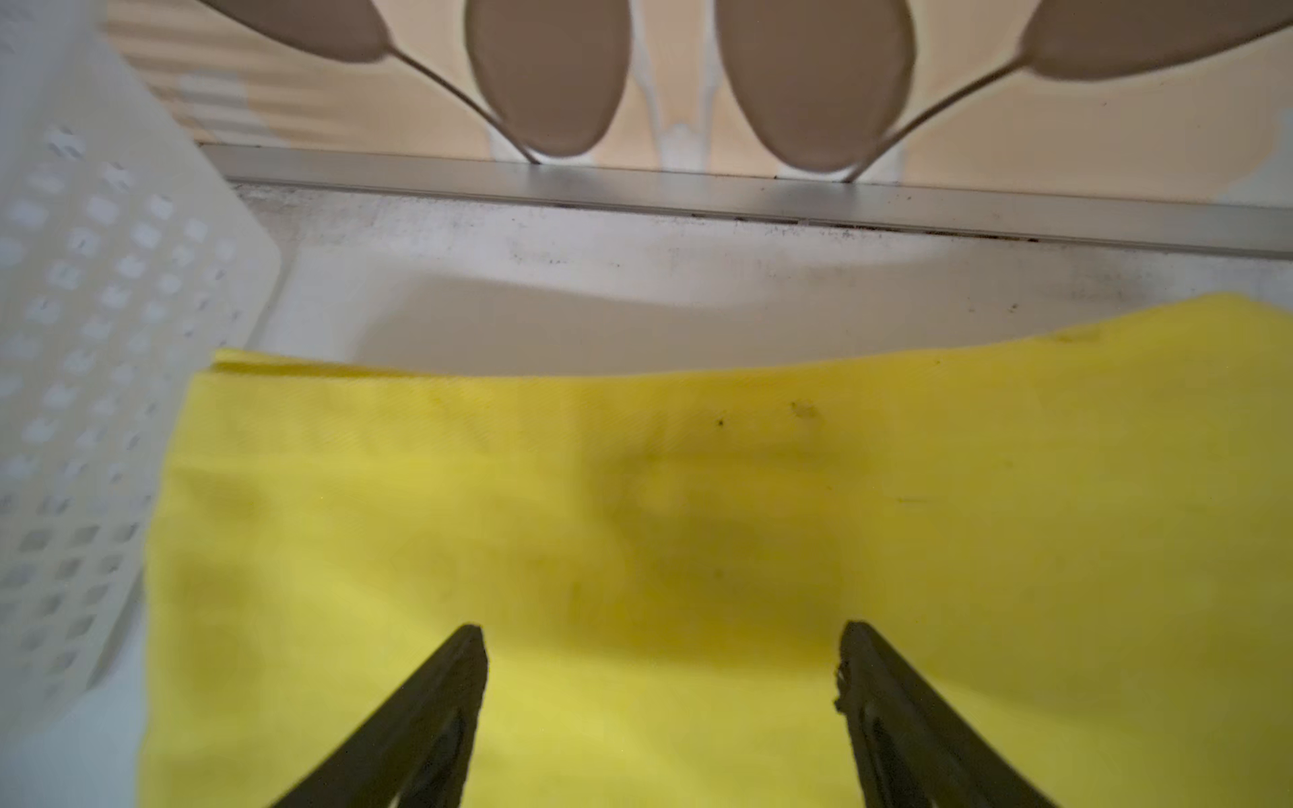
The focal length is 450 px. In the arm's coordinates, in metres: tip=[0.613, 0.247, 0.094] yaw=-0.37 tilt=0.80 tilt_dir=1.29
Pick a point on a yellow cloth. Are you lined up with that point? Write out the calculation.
Yellow cloth: at (922, 512)
Where the gripper would land if lowered straight down: (668, 628)
Offset right in the picture ≈ 0.070 m
Offset up in the picture ≈ 0.028 m
Picture right, in the arm's axes = (cos(yaw), sin(yaw)) = (cos(-0.37), sin(-0.37)) = (0.932, -0.362)
Picture up, in the arm's axes = (-sin(yaw), cos(yaw)) = (0.362, 0.932)
Move = offset right * picture right + offset up * picture up = 0.070 * (0.932, -0.362) + 0.028 * (0.362, 0.932) = (0.075, 0.001) m
New position = tip + move = (0.613, 0.247) + (0.075, 0.001) = (0.688, 0.248) m
Length of the move = sqrt(0.075^2 + 0.001^2) = 0.075 m
Lined up (within 0.02 m)? 0.075 >= 0.02, so no
